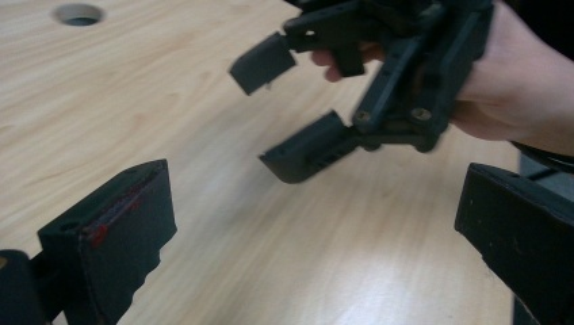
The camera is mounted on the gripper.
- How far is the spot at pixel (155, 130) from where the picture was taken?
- 26.0 cm
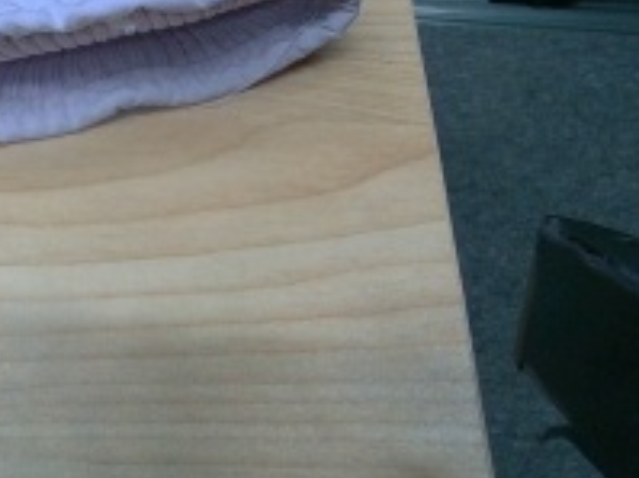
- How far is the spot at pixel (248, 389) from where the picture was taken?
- 12.5 cm
